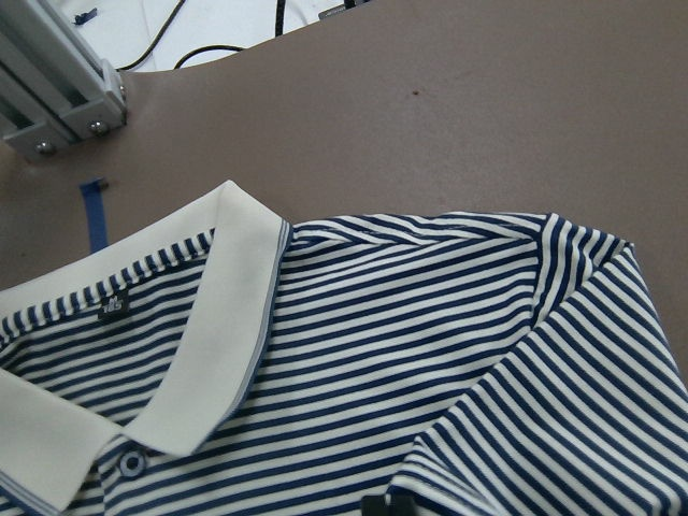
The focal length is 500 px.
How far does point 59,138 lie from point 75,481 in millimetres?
182

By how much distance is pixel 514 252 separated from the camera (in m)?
0.217

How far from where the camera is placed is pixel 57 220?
0.897ft

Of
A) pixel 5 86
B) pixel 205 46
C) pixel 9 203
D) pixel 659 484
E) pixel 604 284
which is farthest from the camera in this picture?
pixel 205 46

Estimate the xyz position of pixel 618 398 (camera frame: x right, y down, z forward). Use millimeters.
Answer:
(101, 53, 184)

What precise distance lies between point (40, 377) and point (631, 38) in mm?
343

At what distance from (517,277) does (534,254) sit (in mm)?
13

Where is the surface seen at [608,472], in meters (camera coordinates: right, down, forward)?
(0.091, 0.075, 0.171)

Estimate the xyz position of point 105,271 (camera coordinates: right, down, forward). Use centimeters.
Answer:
(-11.8, 0.7, 24.5)

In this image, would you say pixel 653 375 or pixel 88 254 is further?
pixel 88 254

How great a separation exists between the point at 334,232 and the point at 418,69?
0.110 metres

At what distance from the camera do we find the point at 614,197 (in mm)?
227

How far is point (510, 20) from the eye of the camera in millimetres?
278

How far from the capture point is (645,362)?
186mm

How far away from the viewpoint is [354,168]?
0.257 m

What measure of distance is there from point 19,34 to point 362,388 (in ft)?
0.723

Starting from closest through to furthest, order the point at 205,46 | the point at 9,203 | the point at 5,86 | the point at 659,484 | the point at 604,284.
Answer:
the point at 659,484 < the point at 604,284 < the point at 5,86 < the point at 9,203 < the point at 205,46

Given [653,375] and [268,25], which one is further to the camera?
[268,25]

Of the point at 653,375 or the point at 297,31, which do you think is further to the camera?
the point at 297,31

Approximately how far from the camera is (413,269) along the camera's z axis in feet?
0.735

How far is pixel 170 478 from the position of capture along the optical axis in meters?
0.205

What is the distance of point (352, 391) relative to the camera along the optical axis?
0.209 metres

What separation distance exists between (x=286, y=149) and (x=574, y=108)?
14.9 cm
